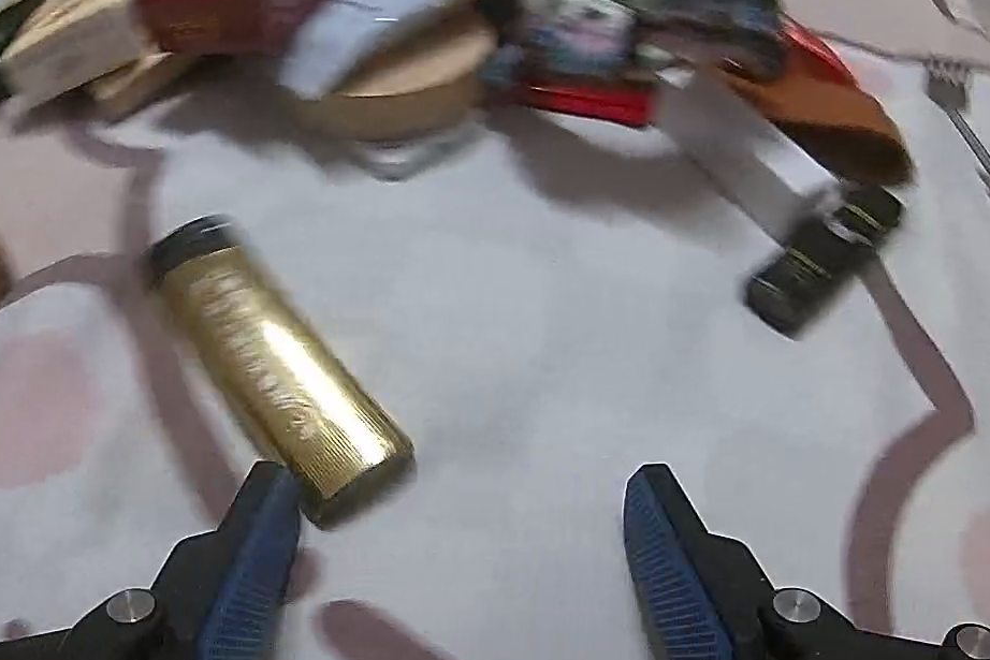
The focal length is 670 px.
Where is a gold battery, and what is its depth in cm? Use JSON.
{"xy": [277, 369], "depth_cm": 13.0}
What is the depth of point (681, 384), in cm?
14.2
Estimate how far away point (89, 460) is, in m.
0.12
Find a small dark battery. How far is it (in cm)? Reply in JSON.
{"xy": [825, 257], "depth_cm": 16.2}
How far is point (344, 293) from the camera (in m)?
0.15
